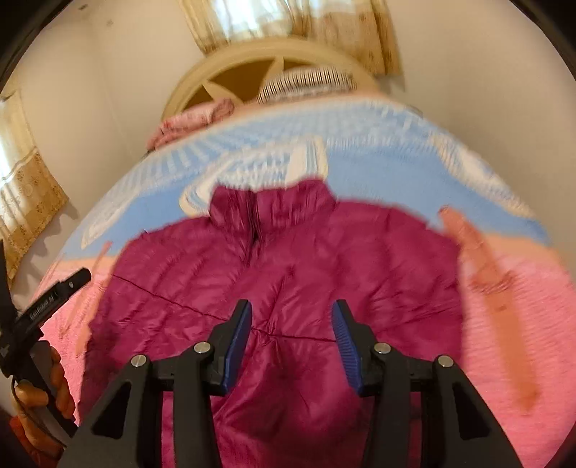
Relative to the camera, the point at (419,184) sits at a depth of 0.30 m.
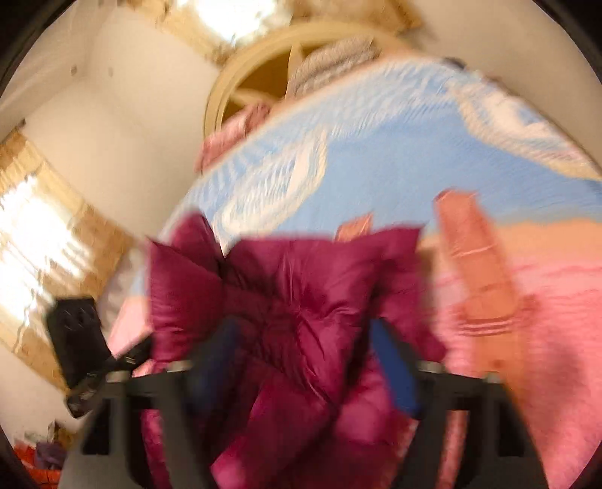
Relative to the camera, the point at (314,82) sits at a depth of 0.99 m.
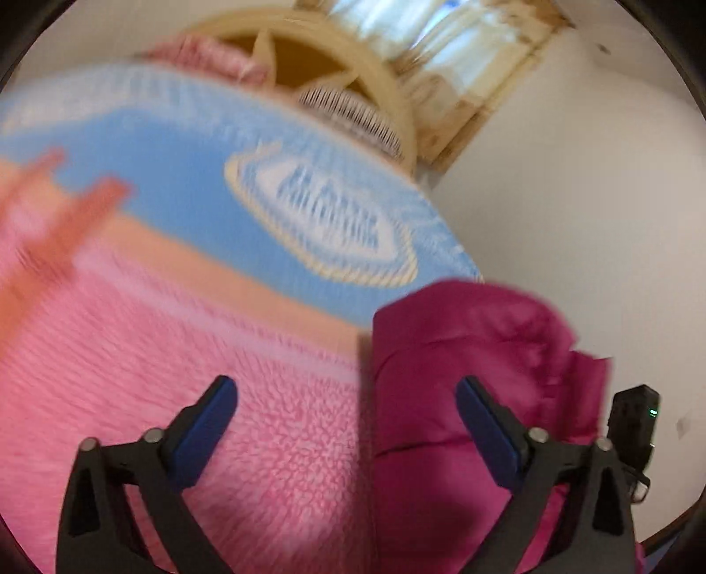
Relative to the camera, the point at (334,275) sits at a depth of 0.29 m.
